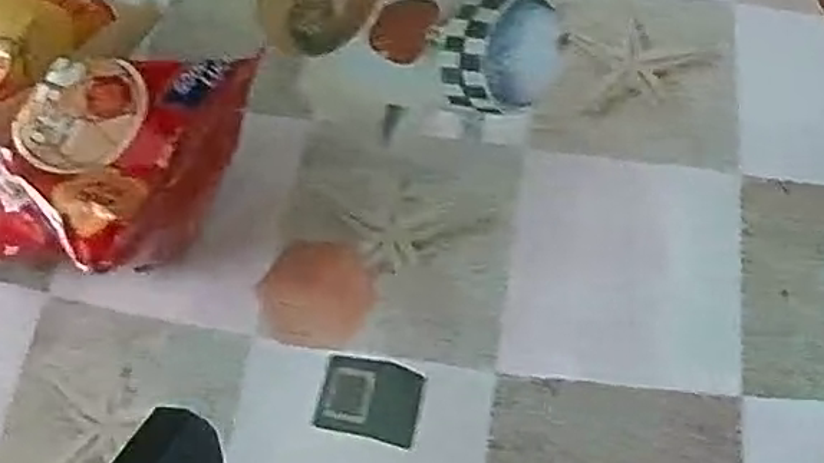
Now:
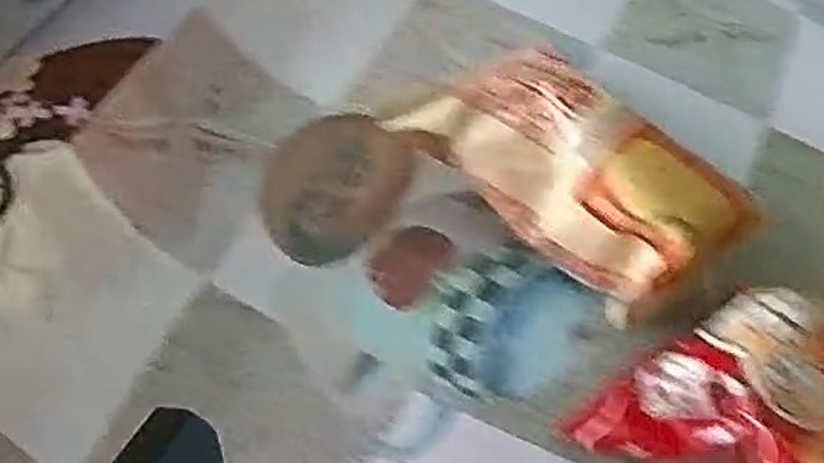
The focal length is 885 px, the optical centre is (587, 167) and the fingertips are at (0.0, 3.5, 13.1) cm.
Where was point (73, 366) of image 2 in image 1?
out of view
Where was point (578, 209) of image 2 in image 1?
out of view
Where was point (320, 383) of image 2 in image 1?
out of view
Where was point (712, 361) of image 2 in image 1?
[3, 142]
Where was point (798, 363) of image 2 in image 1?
[56, 117]
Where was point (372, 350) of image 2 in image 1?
out of view
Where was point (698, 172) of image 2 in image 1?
out of view
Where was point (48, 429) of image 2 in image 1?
out of view
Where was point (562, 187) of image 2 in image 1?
out of view
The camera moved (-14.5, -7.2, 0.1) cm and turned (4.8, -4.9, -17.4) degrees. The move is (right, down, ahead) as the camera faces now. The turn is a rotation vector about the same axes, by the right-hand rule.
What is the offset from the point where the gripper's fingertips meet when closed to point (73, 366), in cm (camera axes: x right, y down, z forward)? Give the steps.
Match in image 1: out of view, so can't triangulate
Depth by eye ≈ 18.7 cm
Right of the camera ≈ -12.6 cm
Down from the camera ≈ 4.9 cm
Offset = (right, down, depth) - fingertips = (-12.6, 4.9, 18.7) - (0.0, 3.5, 13.1) = (-12.6, 1.4, 5.6) cm
Is that point where the fingertips would close? no
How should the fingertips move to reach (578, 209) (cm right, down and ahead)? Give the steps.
Match in image 1: out of view, so can't triangulate
Depth by eye ≈ 21.9 cm
Right of the camera = (x - centre x) × depth / focal length = (578 - 587) × 21.9 / 885 = -0.2 cm
Down from the camera = (y - centre y) × depth / focal length = (209 - 167) × 21.9 / 885 = 1.0 cm
Offset = (right, down, depth) - fingertips = (-0.2, 1.0, 21.9) - (0.0, 3.5, 13.1) = (-0.2, -2.5, 8.8) cm
Is that point where the fingertips would close? no
